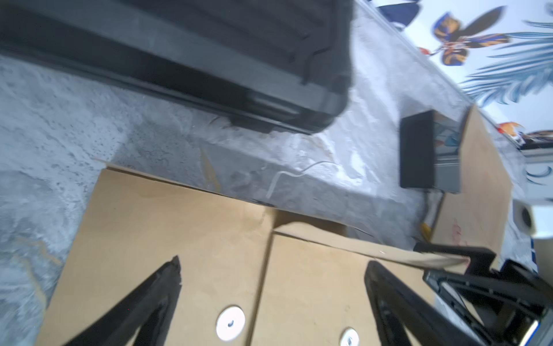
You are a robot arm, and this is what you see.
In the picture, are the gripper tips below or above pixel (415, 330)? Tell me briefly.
In the picture, the gripper tips are above pixel (415, 330).
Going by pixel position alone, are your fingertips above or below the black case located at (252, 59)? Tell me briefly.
In the shot, the fingertips are below the black case located at (252, 59).
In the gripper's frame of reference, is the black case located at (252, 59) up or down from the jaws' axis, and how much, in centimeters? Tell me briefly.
Move the gripper 8.8 cm up.
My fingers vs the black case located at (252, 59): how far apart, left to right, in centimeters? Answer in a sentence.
The left/right displacement of the black case located at (252, 59) relative to the tool tip is 1.1 cm to the left.
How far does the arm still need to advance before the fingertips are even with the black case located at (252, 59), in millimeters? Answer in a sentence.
The remaining forward travel before the fingers are even with the black case located at (252, 59) is 61 mm.
